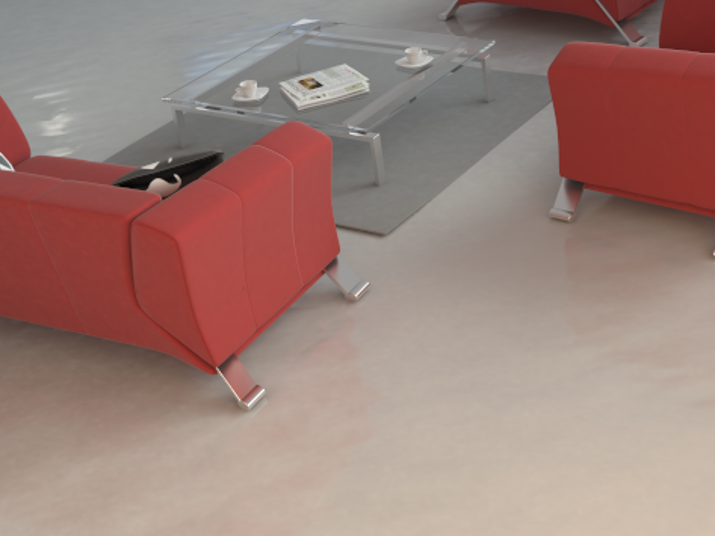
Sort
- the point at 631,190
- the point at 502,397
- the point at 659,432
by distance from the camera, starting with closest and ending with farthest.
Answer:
the point at 659,432 → the point at 502,397 → the point at 631,190

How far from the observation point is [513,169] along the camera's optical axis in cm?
575

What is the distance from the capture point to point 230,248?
172 inches

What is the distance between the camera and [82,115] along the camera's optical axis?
22.8ft

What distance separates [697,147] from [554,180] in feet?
2.90

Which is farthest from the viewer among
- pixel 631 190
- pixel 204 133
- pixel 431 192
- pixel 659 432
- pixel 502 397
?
pixel 204 133

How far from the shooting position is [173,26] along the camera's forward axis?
805cm

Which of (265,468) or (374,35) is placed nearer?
(265,468)

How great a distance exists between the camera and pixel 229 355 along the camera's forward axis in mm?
4479

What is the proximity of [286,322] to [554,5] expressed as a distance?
9.44ft

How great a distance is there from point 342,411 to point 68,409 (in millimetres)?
952

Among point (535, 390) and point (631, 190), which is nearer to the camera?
point (535, 390)

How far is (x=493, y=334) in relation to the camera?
15.2 ft

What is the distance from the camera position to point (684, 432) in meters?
4.04

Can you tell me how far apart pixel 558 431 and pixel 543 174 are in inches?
70.6

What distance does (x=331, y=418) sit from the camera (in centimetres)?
435

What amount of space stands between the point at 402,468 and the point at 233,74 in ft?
9.34

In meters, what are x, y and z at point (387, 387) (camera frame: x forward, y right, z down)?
(4.46, 0.10, 0.39)

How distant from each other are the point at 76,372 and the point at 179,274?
0.84m

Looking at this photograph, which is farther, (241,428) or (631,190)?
(631,190)

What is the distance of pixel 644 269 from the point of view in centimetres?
489

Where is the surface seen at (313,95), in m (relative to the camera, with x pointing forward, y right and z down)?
(5.92, -0.19, -0.76)

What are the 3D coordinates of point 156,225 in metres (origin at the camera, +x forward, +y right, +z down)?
(4.10, -0.61, -0.13)
